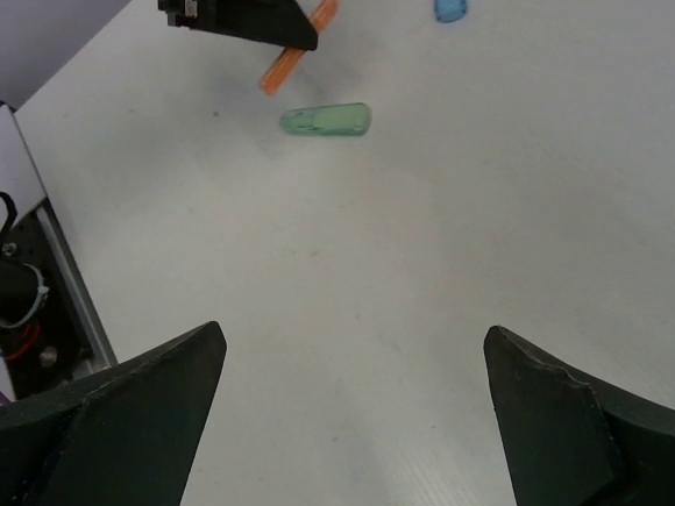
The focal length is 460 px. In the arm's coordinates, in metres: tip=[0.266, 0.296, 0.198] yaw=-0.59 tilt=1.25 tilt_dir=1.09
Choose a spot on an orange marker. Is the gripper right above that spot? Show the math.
Orange marker: pixel (291, 57)
Going straight down, the gripper lands at: (448, 394)
Gap right in the picture ≈ -0.092 m
Gap up in the picture ≈ 0.243 m
Picture right, in the arm's axes = (cos(yaw), sin(yaw)) = (cos(-0.59), sin(-0.59)) = (0.831, -0.556)
Picture up, in the arm's axes = (-sin(yaw), cos(yaw)) = (0.556, 0.831)
Move = gap right × picture right + gap up × picture up = -0.092 × (0.831, -0.556) + 0.243 × (0.556, 0.831) = (0.059, 0.253) m
Goal = tip + move = (0.266, 0.296) + (0.059, 0.253) = (0.325, 0.549) m
Distance to move = √(0.059² + 0.253²) = 0.260 m
Lined up (within 0.02 m)? 0.260 ≥ 0.02, so no
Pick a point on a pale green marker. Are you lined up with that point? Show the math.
Pale green marker: pixel (350, 119)
Going straight down, the gripper lands at: (448, 394)
Gap right in the picture ≈ -0.070 m
Gap up in the picture ≈ 0.234 m
Picture right, in the arm's axes = (cos(yaw), sin(yaw)) = (cos(-0.59), sin(-0.59)) = (0.831, -0.556)
Picture up, in the arm's axes = (-sin(yaw), cos(yaw)) = (0.556, 0.831)
Move = gap right × picture right + gap up × picture up = -0.070 × (0.831, -0.556) + 0.234 × (0.556, 0.831) = (0.072, 0.233) m
Goal = tip + move = (0.266, 0.296) + (0.072, 0.233) = (0.338, 0.529) m
Distance to move = √(0.072² + 0.233²) = 0.244 m
Lined up (within 0.02 m)? 0.244 ≥ 0.02, so no
